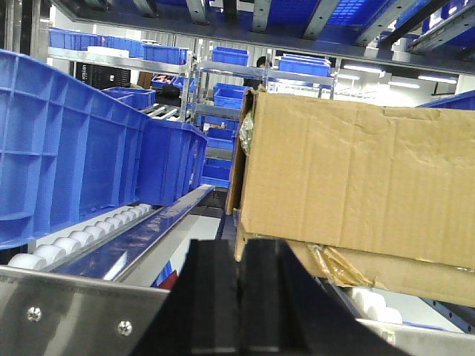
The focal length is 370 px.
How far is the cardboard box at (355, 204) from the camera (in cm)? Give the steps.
Physical size ~ 18.9 cm
Edges: (350, 261), (364, 104)
Apparent size = sqrt((364 - 350)**2 + (261 - 104)**2) = 158 px
Distance from the camera = focal length * physical size / apparent size = 370 * 18.9 / 158 = 44.3 cm
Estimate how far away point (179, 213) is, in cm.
59.4
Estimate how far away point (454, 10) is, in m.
0.973
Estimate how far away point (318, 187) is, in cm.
44.2
